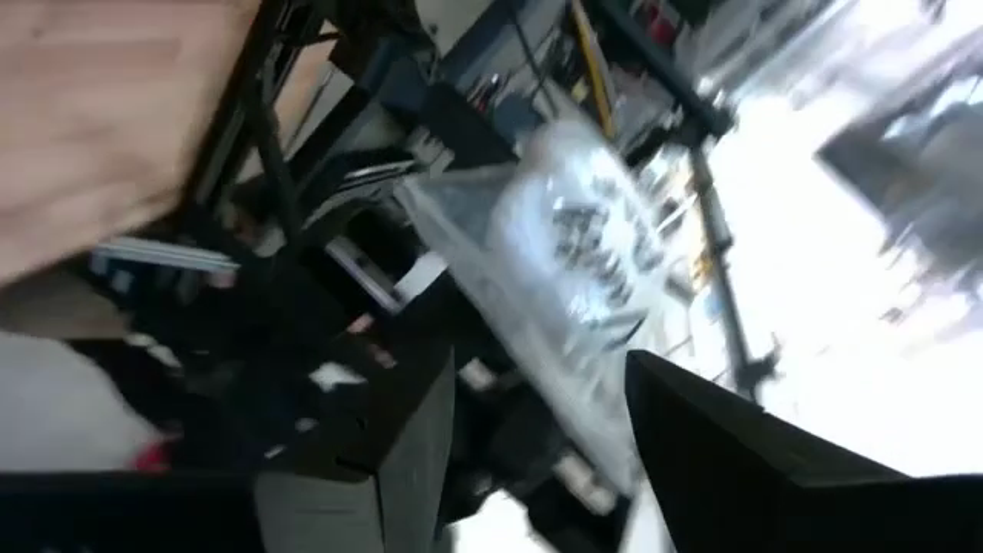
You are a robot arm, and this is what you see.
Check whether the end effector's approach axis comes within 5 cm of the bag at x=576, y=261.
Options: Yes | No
Yes
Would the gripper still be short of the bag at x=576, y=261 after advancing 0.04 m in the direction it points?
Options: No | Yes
No
